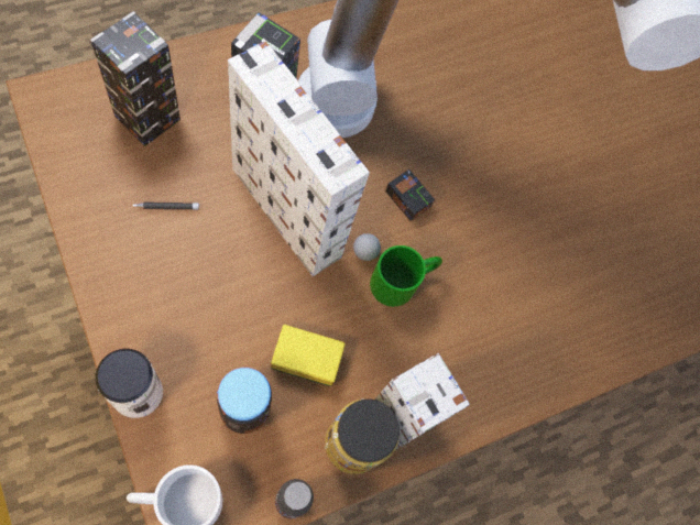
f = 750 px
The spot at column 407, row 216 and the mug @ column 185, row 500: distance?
20 inches

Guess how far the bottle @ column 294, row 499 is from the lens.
34 inches

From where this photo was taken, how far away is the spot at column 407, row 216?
45 inches

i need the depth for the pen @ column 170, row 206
43 inches

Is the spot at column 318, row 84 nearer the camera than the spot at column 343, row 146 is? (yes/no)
no

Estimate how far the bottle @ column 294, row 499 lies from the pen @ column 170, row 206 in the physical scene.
18 inches

